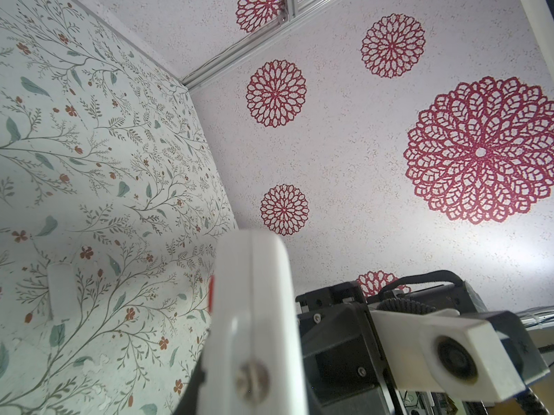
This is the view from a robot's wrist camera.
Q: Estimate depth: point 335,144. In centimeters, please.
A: Around 79.2 centimeters.
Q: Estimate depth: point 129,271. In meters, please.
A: Close to 0.317 meters.
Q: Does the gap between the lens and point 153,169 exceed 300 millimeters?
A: Yes.
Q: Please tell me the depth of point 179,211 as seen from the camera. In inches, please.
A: Point 179,211 sits about 19.4 inches away.
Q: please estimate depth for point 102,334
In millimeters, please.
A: Roughly 254 millimeters from the viewpoint.
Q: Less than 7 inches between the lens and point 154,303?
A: No.
